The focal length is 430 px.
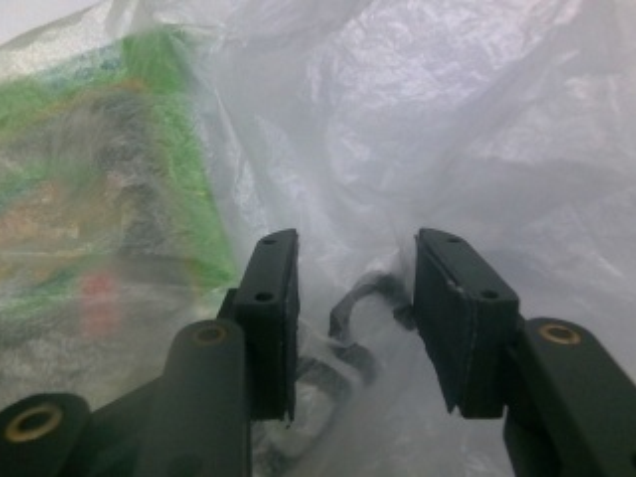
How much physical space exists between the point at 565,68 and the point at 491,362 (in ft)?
0.474

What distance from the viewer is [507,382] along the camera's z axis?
7.2 centimetres

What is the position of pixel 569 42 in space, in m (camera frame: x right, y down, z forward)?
(0.100, -0.078, 0.169)

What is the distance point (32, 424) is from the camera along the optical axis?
5.8 cm

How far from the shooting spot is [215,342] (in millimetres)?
69

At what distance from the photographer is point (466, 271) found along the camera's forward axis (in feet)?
0.272

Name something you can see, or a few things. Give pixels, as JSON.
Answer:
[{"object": "packet", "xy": [48, 179]}]

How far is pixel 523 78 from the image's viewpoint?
0.167 metres

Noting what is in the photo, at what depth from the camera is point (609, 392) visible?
0.187 feet

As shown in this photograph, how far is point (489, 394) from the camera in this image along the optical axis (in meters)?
0.076

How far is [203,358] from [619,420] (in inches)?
2.19

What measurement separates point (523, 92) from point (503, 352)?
0.129 metres

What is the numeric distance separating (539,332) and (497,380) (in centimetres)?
1.2

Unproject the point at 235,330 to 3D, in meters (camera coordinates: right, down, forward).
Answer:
(-0.014, 0.015, 0.071)

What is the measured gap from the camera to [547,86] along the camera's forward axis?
0.166 metres

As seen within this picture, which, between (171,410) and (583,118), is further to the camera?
(583,118)

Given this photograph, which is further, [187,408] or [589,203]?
[589,203]
